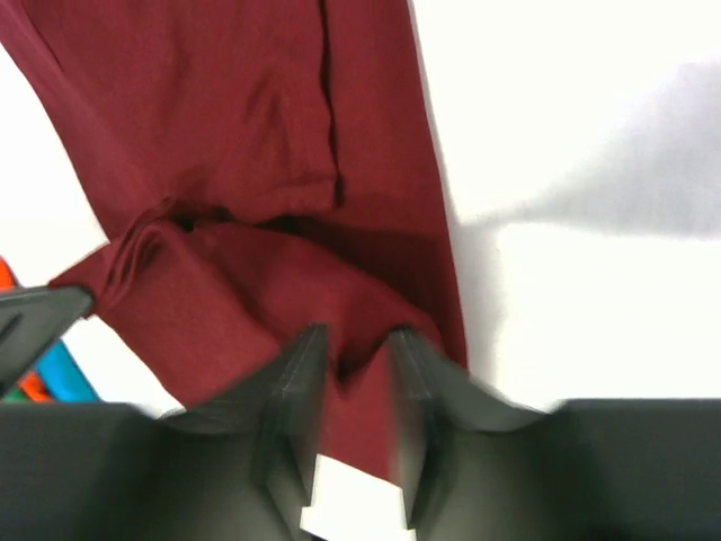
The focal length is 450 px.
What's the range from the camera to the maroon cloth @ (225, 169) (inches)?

~8.7 inches

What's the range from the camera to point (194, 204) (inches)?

~9.6 inches

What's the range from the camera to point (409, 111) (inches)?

~6.4 inches

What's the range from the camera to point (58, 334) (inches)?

~10.1 inches

